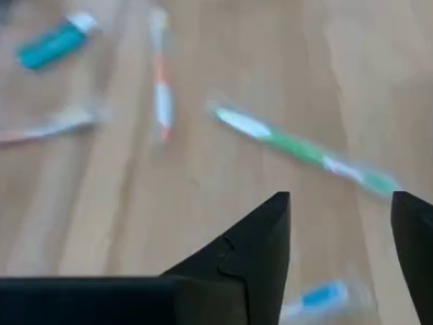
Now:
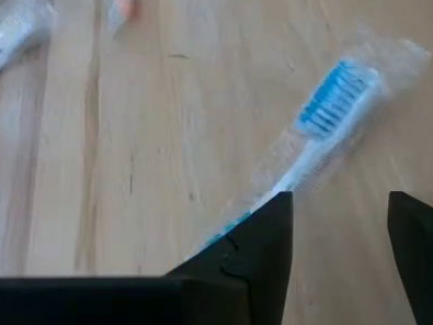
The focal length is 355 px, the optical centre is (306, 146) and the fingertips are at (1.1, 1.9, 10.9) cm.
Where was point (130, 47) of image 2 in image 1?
[163, 164]
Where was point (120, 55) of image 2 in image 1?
[152, 169]
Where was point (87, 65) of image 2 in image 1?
[127, 163]
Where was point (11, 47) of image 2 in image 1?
[65, 125]
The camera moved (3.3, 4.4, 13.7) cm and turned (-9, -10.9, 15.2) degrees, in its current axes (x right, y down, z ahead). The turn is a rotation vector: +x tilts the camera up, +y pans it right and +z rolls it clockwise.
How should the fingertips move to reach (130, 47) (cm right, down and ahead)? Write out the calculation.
In image 1: (163, 164)
Lens distortion: small
Without the rotation = (163, 164) rotated by (9, 10.9, -15.2) degrees = (238, 135)
Shift in x = 238 - 130 = 108 px
Pixels from centre = 238 - 306 = -68 px
Depth = (focal length * move right - pixels from centre * move ahead) / shift = (355 * 3.3 - (-68) * 13.7) / 108 = (1171.5 - (-931.6)) / 108 = 2103.1 / 108 = 19.5 cm
Right of the camera = (x - centre x) * depth / focal length = (130 - 306) * 19.5 / 355 = -9.7 cm
Down from the camera = (y - centre y) * depth / focal length = (47 - 146) * 19.5 / 355 = -5.4 cm
Offset = (right, down, depth) - fingertips = (-9.7, -5.4, 19.5) - (1.1, 1.9, 10.9) = (-10.8, -7.3, 8.6) cm
Between the fingers? no
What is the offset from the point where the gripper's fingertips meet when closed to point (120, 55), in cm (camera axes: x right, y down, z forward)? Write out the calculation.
In image 1: (152, 169)
Lens distortion: small
Without the rotation = (152, 169) rotated by (9, 10.9, -15.2) degrees = (230, 142)
Shift in x = 230 - 120 = 110 px
Pixels from centre = 230 - 306 = -76 px
Depth = (focal length * move right - pixels from centre * move ahead) / shift = (355 * 3.3 - (-76) * 13.7) / 110 = (1171.5 - (-1041.2)) / 110 = 2212.7 / 110 = 20.1 cm
Right of the camera ~ -10.7 cm
Down from the camera ~ -5.2 cm
Offset = (right, down, depth) - fingertips = (-10.7, -5.2, 20.1) - (1.1, 1.9, 10.9) = (-11.8, -7.1, 9.2) cm
Between the fingers? no
